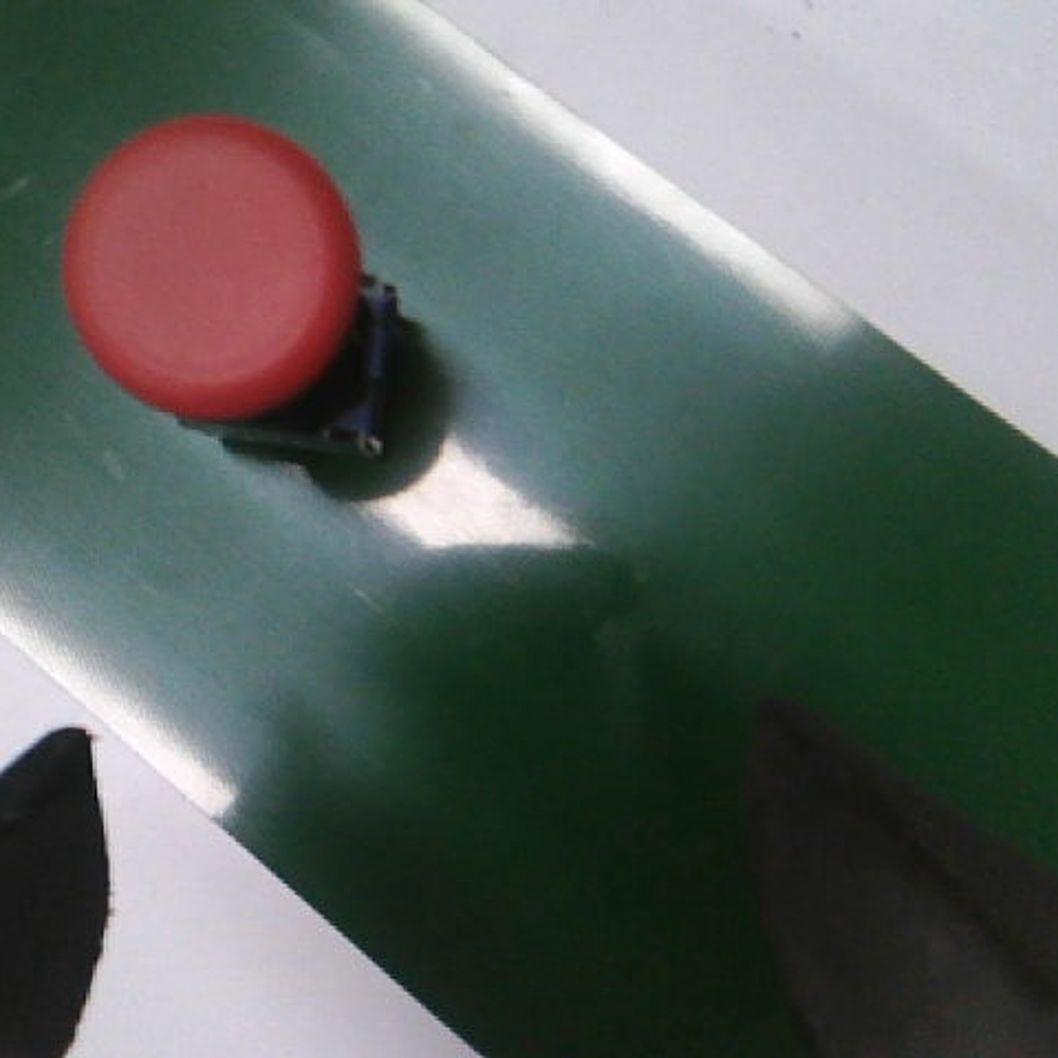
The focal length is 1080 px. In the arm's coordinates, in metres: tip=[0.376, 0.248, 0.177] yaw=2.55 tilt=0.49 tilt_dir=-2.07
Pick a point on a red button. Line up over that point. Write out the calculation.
Red button: pixel (212, 258)
Where the gripper would land: (461, 736)
Offset right in the picture ≈ -0.021 m
Offset up in the picture ≈ 0.056 m
Picture right, in the arm's axes = (cos(yaw), sin(yaw)) = (cos(2.55), sin(2.55)) = (-0.830, 0.558)
Picture up, in the arm's axes = (-sin(yaw), cos(yaw)) = (-0.558, -0.830)
Move = offset right * picture right + offset up * picture up = -0.021 * (-0.830, 0.558) + 0.056 * (-0.558, -0.830) = (-0.014, -0.058) m
Goal = tip + move = (0.376, 0.248) + (-0.014, -0.058) = (0.362, 0.190) m
Length of the move = sqrt((-0.014)^2 + (-0.058)^2) = 0.060 m
Lined up before moving (within 0.02 m)? 0.060 >= 0.02, so no
